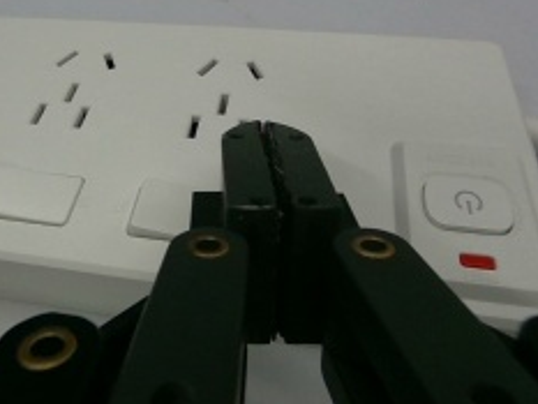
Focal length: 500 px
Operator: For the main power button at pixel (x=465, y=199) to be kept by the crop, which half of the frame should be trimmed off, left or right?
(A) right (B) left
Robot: B
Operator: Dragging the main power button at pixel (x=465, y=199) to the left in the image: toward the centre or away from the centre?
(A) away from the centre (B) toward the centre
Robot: B
